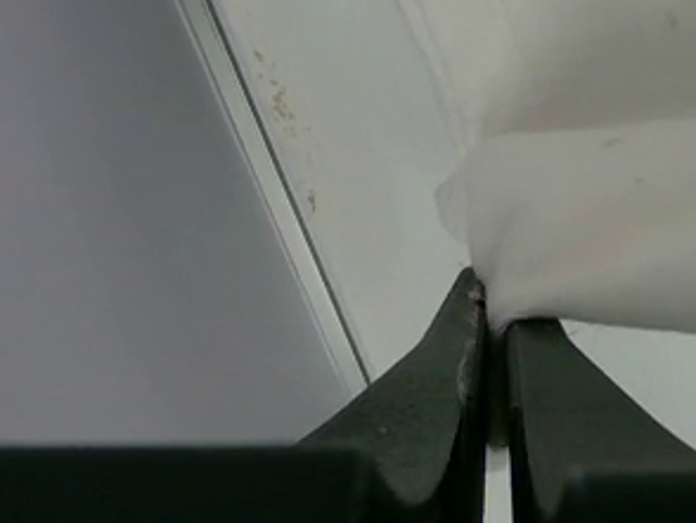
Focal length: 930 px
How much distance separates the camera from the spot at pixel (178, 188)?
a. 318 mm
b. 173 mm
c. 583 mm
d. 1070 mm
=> a
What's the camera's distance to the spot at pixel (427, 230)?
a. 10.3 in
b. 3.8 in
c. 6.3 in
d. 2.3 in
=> a
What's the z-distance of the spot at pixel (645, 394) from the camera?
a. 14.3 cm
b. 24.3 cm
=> b
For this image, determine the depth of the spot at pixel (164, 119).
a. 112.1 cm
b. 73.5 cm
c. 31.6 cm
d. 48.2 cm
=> c
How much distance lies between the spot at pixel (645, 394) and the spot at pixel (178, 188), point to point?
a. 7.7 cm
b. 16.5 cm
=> b
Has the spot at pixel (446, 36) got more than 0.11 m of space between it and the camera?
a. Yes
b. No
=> a
